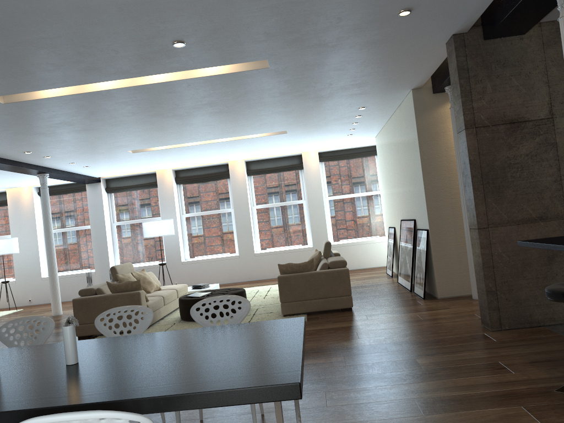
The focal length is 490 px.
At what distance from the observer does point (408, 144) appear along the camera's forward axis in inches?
300

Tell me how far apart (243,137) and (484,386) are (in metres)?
6.76

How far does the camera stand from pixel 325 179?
1236cm

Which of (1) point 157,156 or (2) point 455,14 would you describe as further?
(1) point 157,156

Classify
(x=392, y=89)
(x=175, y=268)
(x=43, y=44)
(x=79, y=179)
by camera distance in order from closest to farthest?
(x=43, y=44), (x=392, y=89), (x=79, y=179), (x=175, y=268)

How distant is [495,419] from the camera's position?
289 cm

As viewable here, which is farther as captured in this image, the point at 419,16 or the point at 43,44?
the point at 419,16

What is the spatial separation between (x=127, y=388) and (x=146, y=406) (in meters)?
0.18

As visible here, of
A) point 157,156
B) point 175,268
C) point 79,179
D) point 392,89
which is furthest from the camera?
point 175,268

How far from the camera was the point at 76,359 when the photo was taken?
2.39m

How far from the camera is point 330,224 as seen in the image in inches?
484

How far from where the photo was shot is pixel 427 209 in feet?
22.7

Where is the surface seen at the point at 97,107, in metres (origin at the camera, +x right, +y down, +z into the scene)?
(-2.27, -1.29, 6.02)

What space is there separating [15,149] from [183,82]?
4036 millimetres

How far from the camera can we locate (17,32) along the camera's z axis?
3.76 metres

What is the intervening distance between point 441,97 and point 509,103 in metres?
2.13

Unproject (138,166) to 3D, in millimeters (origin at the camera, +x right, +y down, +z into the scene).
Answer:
(-3250, -1029, 11065)

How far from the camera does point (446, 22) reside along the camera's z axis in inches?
180

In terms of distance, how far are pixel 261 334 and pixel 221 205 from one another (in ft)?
33.1

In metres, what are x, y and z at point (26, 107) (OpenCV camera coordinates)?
(-2.99, -1.21, 5.70)

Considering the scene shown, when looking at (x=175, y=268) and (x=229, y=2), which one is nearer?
(x=229, y=2)

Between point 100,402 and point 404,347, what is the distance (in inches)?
136

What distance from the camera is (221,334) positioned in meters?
2.68
